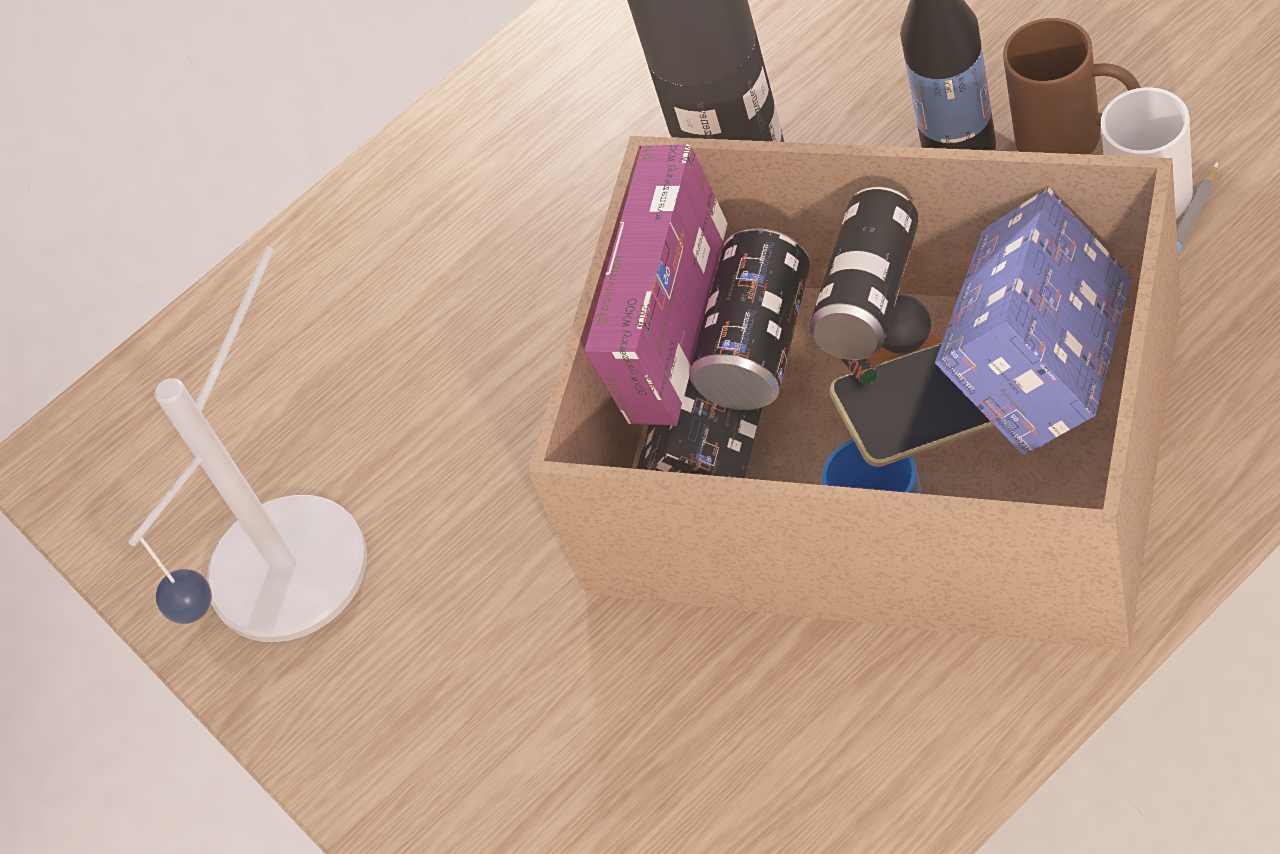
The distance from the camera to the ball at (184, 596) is 1.69 metres.
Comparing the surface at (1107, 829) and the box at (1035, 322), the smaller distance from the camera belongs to the box at (1035, 322).
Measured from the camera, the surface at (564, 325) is 1.92 metres away.
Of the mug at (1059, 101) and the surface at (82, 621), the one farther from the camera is the surface at (82, 621).
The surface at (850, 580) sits 1.65 metres from the camera.
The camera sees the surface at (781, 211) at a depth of 1.80 metres.
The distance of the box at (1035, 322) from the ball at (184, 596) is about 0.63 metres.
